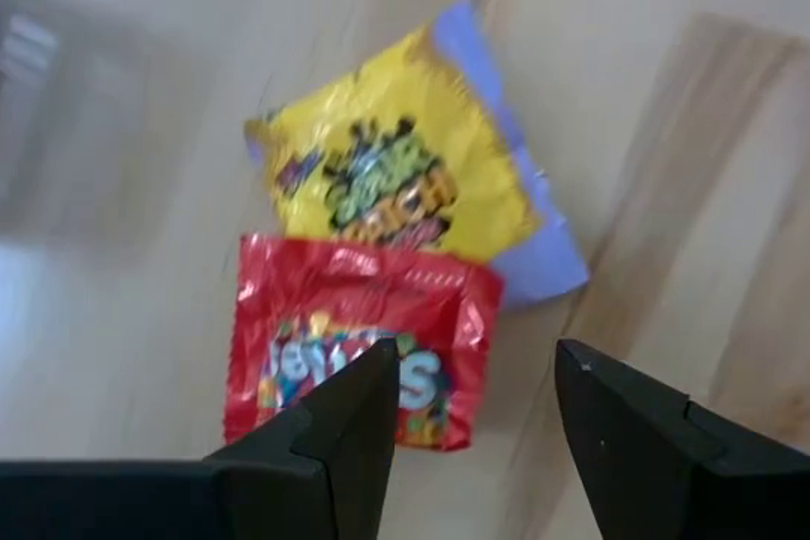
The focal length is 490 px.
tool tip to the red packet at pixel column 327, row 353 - 4.5cm
